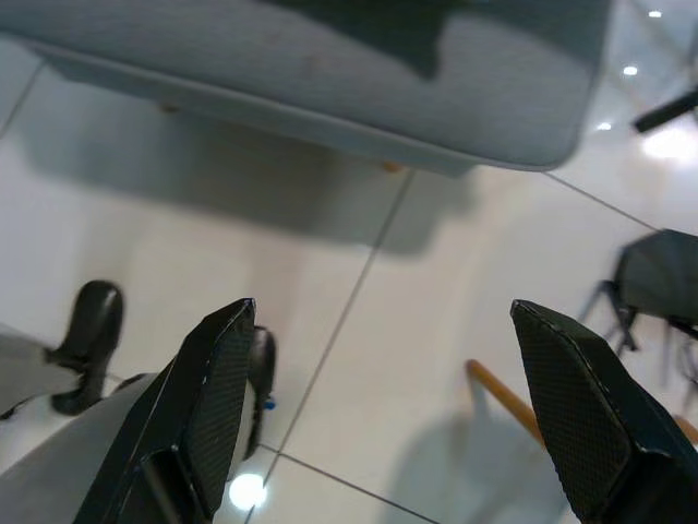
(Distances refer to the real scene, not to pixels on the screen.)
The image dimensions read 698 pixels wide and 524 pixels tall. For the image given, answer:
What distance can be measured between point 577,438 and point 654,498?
0.015 meters

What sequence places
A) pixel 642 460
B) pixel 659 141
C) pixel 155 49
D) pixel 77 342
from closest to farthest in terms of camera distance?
pixel 642 460 < pixel 155 49 < pixel 77 342 < pixel 659 141

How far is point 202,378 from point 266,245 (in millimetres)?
579

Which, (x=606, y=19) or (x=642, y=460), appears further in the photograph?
(x=606, y=19)

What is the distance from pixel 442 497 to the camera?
695 mm

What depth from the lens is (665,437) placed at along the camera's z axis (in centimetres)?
6.9

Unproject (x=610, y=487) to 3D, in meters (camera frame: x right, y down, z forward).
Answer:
(0.044, 0.039, 0.074)

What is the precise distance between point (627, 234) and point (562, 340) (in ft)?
2.592

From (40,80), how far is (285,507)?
717mm

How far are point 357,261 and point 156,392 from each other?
1.951ft

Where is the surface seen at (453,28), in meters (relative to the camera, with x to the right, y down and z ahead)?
(0.076, -0.165, 0.319)

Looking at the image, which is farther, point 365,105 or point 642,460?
point 365,105

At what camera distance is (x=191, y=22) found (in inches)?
11.93

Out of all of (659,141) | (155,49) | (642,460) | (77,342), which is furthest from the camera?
(659,141)

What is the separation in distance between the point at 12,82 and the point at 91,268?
0.944 feet

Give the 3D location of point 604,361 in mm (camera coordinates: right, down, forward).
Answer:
(48, 20, 82)

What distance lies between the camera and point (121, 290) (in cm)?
62.9

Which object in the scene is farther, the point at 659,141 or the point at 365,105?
the point at 659,141

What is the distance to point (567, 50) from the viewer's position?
335mm

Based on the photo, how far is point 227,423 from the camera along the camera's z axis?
0.290 ft

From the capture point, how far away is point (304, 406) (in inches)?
26.18

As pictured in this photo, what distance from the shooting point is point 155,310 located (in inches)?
24.93

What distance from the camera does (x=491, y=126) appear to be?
1.100 feet
